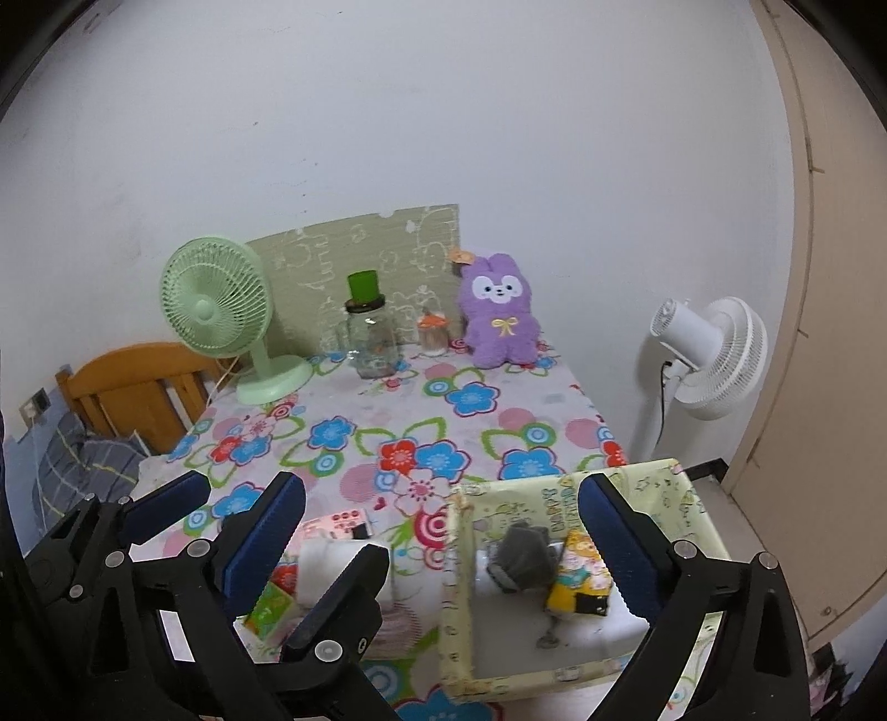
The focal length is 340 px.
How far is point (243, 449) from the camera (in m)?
0.459
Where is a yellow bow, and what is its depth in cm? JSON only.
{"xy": [503, 324], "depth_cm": 57.3}
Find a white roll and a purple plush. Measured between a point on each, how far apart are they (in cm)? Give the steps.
White roll: pixel (325, 559), depth ≈ 27.0 cm
Purple plush: pixel (494, 294), depth ≈ 58.3 cm
Offset across the image ≈ 37.3 cm
Depth offset = 58.3 - 27.0 = 31.3 cm
Straight-line distance = √(offset across the image² + depth offset²) = √(37.3² + 31.3²) = 48.7 cm
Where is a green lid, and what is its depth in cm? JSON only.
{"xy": [365, 281], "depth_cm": 53.5}
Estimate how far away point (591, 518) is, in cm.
9.8
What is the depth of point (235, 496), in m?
0.374
